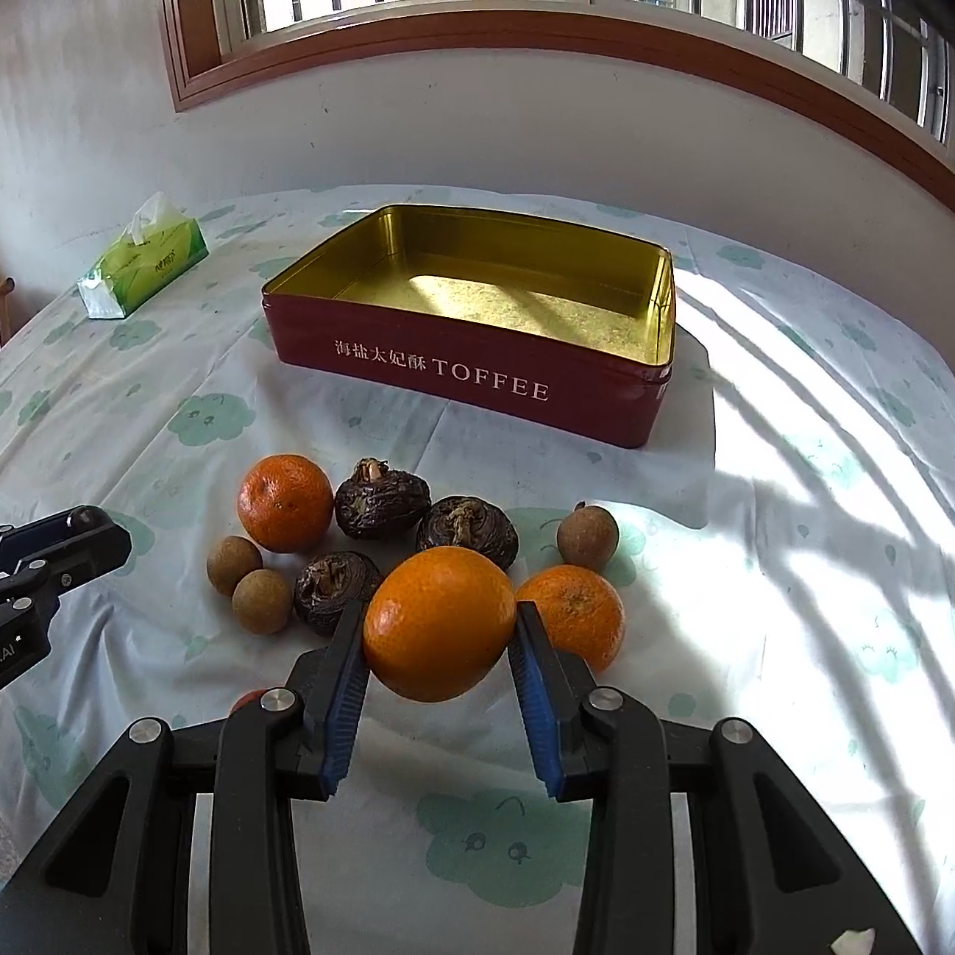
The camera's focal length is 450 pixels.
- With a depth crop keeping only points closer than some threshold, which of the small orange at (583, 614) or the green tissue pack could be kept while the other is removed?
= the small orange
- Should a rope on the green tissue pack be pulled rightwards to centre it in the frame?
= yes
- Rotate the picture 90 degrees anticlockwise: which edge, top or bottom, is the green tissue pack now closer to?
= bottom
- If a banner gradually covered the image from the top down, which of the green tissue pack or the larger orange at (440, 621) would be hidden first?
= the green tissue pack
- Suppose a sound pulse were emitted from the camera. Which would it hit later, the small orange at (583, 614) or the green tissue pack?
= the green tissue pack
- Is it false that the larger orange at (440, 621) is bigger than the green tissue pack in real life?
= yes
